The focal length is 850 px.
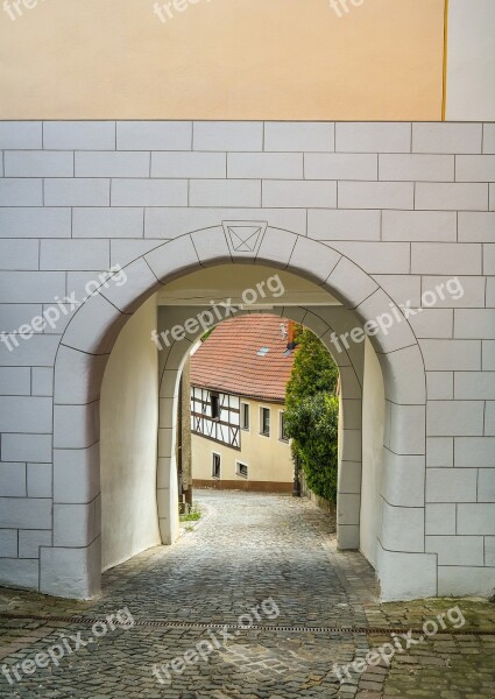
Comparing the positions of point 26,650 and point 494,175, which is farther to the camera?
point 494,175

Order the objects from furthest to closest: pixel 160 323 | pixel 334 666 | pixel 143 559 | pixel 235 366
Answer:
pixel 235 366
pixel 160 323
pixel 143 559
pixel 334 666

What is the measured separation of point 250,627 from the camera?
582 cm

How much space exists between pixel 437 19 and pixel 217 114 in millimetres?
1793

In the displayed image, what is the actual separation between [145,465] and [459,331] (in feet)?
16.9

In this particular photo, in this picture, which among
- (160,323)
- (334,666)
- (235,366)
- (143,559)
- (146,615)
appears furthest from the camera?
(235,366)

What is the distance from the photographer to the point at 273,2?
6414mm

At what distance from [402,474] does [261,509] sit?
10654 mm

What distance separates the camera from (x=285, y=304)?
35.8ft

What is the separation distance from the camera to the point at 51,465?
6.42 metres

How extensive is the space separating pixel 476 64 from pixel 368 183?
1196mm

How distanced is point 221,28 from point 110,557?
498cm

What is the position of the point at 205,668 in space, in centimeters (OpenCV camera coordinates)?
(-25, 187, 498)

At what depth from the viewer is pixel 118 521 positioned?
8797 mm

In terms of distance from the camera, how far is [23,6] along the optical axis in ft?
21.2

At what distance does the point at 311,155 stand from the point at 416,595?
338cm

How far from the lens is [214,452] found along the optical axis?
97.2ft

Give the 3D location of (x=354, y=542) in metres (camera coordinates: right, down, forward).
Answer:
(1.30, 2.34, 10.31)

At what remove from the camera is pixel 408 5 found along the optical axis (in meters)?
6.38

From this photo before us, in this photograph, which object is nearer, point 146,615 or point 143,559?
point 146,615

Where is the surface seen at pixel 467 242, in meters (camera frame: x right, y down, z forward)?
(1.65, -0.80, 6.37)

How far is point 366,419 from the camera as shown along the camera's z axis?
9.94 m

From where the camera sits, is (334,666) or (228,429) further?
(228,429)
